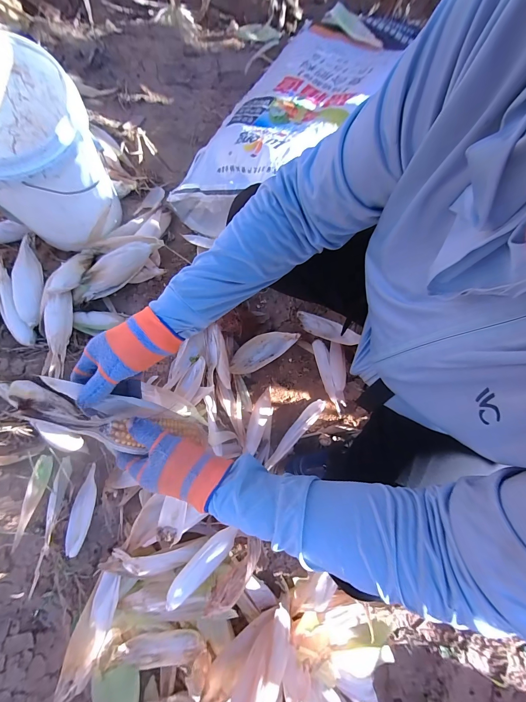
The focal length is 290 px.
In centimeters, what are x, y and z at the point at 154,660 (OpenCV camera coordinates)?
(-23.9, 68.2, 62.9)

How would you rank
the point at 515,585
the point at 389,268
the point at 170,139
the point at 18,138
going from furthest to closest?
the point at 170,139, the point at 18,138, the point at 389,268, the point at 515,585

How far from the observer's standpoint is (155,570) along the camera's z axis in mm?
599

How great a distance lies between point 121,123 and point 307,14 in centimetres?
102.3

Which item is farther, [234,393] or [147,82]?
[147,82]

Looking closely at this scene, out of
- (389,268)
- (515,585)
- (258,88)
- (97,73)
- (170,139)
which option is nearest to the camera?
(515,585)

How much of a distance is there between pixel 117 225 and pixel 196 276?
69.2 cm

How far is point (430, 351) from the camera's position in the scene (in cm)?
25.6

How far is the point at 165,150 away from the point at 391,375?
1016mm

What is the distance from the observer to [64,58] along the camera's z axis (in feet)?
3.38

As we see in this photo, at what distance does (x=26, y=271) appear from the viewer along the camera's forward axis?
759 mm

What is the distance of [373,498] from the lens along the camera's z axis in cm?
28.9

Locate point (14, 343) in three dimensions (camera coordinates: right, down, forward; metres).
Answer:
(-0.672, -0.020, 0.774)

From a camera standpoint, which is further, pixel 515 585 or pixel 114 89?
pixel 114 89

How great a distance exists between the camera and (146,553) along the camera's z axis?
0.63 metres

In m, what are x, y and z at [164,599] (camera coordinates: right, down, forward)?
(-0.206, 0.519, 0.596)

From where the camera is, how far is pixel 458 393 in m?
0.25

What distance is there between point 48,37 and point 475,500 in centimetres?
178.2

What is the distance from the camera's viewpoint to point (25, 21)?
3.472 ft

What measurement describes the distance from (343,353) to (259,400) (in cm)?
26.0

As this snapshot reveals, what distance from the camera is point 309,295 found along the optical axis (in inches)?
21.68

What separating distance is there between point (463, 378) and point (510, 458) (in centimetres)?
6.6

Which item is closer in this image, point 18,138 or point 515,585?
point 515,585
